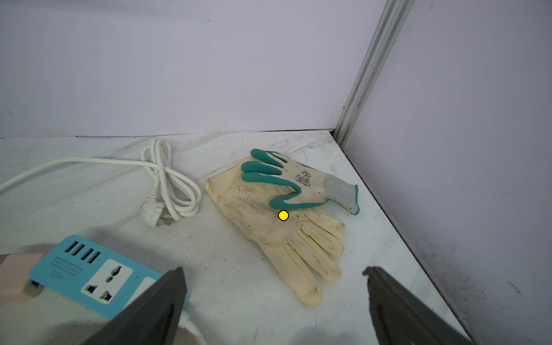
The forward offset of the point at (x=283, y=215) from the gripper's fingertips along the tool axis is 0.195 m.
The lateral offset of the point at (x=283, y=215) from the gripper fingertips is 0.015 m to the right.
